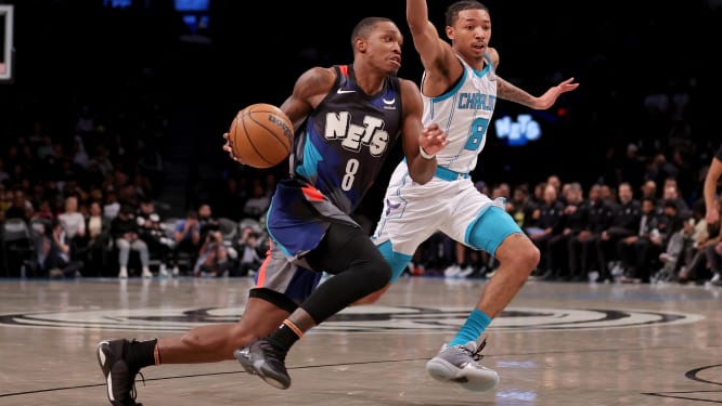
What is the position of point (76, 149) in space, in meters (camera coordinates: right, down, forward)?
(-5.64, -1.05, 22.90)

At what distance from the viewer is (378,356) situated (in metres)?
7.24

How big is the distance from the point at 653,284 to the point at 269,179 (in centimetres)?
827

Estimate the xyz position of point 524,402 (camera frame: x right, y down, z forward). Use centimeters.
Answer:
(76, 92, 536)

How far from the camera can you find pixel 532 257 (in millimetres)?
6103

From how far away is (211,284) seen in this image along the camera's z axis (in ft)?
55.8

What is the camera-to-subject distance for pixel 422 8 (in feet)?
19.3

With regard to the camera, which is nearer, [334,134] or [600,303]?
[334,134]

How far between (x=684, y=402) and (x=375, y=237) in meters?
2.06

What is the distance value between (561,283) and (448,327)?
9.36m

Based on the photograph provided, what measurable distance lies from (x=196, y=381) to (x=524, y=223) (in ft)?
47.9

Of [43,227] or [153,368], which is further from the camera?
[43,227]

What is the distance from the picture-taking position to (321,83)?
18.0 feet

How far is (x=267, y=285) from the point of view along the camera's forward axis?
5217mm

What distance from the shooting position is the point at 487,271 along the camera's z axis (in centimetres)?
2048

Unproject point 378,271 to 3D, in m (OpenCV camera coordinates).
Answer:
(0.08, 0.30, 5.07)

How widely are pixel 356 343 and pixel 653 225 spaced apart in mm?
11316

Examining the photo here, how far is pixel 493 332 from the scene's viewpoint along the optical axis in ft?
29.4

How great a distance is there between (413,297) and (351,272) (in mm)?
8823

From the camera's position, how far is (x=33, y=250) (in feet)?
61.8

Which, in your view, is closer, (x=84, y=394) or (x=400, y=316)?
(x=84, y=394)

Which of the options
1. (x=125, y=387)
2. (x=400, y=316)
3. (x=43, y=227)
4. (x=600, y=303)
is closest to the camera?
(x=125, y=387)

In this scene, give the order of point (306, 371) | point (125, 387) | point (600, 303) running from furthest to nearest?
point (600, 303), point (306, 371), point (125, 387)
